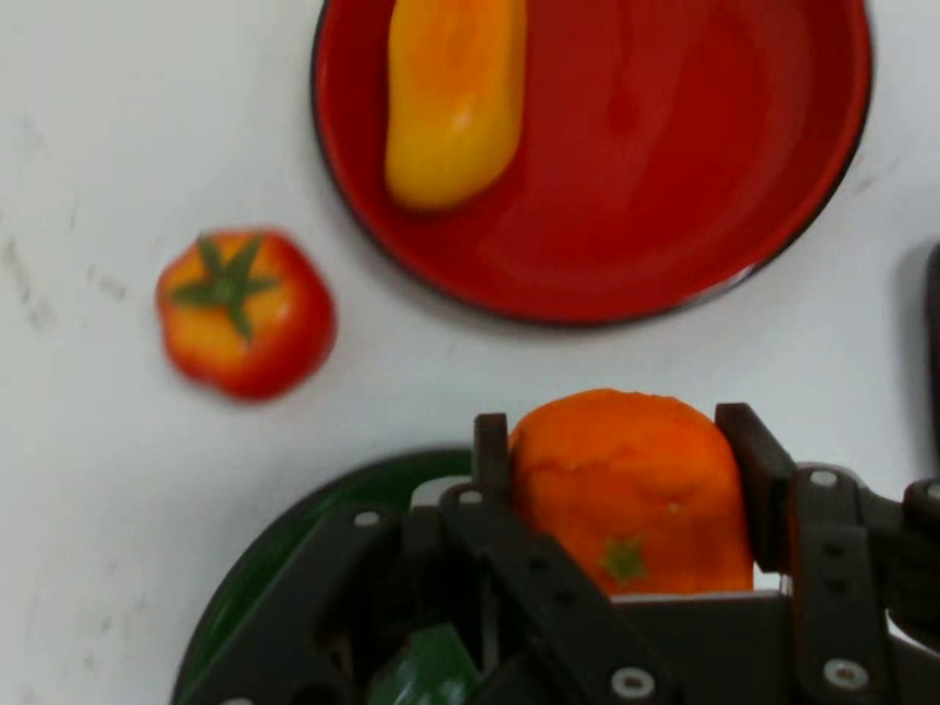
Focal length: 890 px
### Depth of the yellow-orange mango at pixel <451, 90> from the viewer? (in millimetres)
Its depth is about 375mm.

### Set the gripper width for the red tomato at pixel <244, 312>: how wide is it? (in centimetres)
It's about 7cm across.

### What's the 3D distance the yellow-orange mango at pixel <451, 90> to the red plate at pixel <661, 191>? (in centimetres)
Roughly 10cm in a straight line.

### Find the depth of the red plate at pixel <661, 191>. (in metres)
0.40m or so.

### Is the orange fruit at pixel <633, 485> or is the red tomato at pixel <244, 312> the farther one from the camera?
It's the red tomato.

